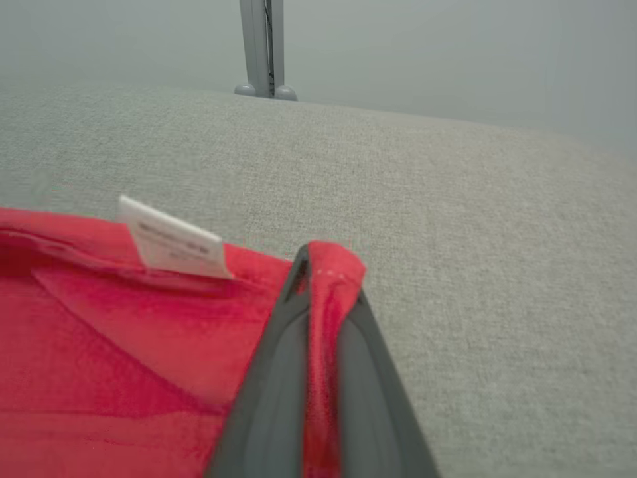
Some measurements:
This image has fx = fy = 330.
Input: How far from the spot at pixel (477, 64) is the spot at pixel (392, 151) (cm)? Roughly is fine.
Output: About 36 cm.
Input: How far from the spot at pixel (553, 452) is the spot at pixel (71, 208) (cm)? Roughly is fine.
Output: About 24 cm.
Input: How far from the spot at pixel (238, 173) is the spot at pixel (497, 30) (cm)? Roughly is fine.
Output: About 46 cm.
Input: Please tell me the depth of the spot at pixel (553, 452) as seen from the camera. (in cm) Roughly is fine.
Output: Approximately 11 cm.
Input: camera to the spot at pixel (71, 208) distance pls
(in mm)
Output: About 169 mm from the camera.
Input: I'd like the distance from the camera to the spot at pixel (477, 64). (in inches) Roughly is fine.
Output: Maybe 19 in.
